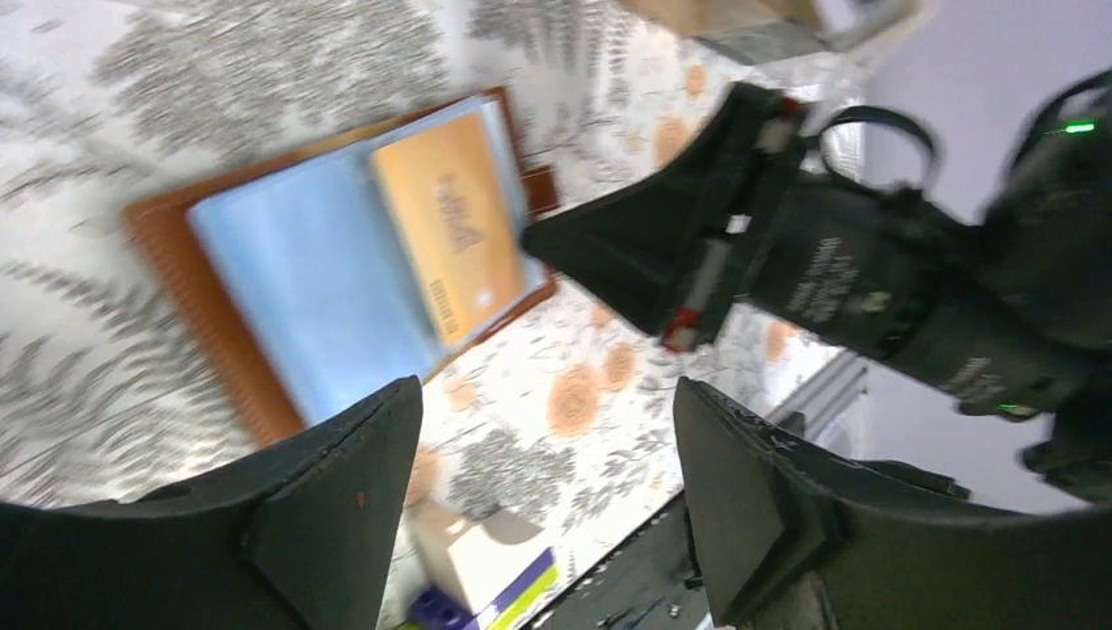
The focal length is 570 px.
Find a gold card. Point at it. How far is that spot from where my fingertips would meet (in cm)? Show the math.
Where the fingertips would meet: pixel (550, 392), depth ≈ 14.9 cm
Gold card: pixel (438, 176), depth ≈ 22.6 cm
Ahead = object depth - fingertip depth = 22.6 - 14.9 = 7.7 cm
Right of the fingertips ≈ -4.6 cm
Down from the fingertips ≈ -7.7 cm
Total distance = √(ahead² + right² + down²) = √(7.7² + (-4.6)² + (-7.7)²) = 11.8 cm
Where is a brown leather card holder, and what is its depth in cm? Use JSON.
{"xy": [156, 222], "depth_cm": 16.6}
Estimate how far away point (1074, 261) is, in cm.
14.2
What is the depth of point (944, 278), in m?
0.185
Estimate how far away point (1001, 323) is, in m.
0.179
